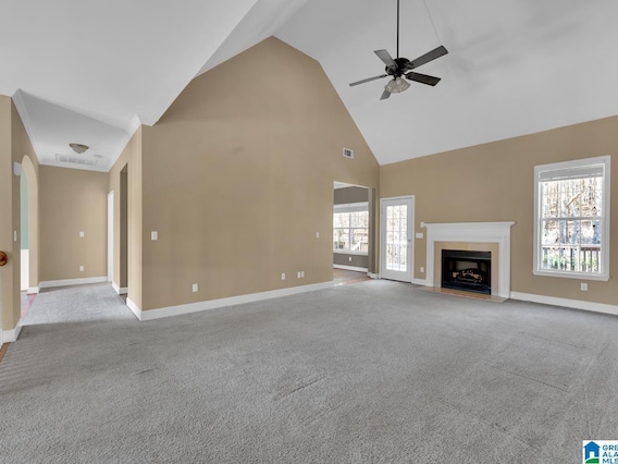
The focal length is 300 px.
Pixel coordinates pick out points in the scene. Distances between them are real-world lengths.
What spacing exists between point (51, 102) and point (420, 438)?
480cm

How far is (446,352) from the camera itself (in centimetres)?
313

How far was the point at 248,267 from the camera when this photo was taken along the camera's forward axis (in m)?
5.10

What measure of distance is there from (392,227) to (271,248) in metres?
3.55

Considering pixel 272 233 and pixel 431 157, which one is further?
pixel 431 157

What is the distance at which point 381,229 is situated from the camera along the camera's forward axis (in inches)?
307

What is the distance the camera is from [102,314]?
429 cm

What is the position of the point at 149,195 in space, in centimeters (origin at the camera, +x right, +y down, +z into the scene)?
(-220, -50, 408)

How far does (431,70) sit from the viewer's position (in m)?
5.24

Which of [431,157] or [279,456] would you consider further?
[431,157]

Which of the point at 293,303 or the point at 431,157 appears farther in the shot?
the point at 431,157

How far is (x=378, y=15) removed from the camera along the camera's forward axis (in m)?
4.83

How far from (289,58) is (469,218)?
15.5 feet

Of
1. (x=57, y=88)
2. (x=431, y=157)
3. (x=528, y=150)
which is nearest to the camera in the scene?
(x=57, y=88)

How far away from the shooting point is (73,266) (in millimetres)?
6425

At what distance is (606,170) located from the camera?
476 centimetres

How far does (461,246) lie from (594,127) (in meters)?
2.71

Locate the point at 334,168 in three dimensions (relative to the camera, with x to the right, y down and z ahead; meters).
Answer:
(0.54, -1.39, 6.67)

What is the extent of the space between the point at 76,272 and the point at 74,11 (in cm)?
609

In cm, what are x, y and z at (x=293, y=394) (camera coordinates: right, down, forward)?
(-12, 122, 227)

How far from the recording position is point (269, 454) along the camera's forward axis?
1.66m

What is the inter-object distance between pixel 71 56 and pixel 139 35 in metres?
0.72

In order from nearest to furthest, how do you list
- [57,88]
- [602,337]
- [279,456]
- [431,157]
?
[279,456] < [57,88] < [602,337] < [431,157]
